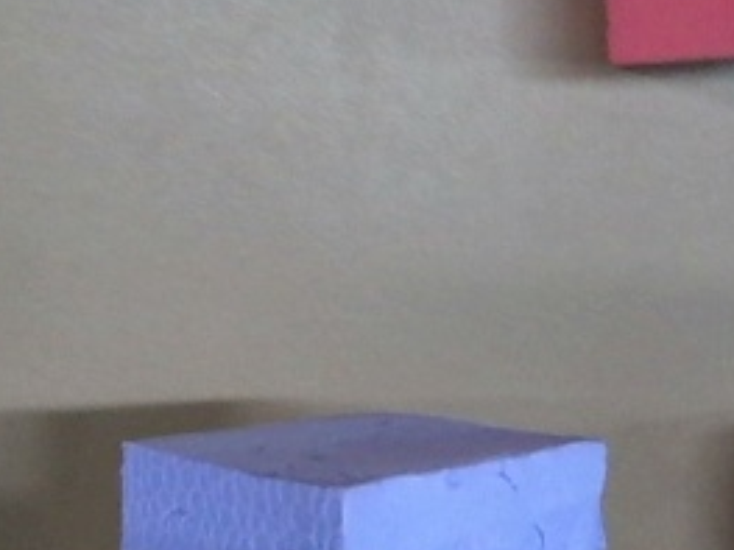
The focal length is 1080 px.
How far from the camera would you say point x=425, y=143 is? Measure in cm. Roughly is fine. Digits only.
27
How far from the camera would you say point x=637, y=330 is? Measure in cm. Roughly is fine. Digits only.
30
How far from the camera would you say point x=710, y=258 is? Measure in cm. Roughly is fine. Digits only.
31
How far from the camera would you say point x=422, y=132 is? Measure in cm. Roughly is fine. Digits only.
27
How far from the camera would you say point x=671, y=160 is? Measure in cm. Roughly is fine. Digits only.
30
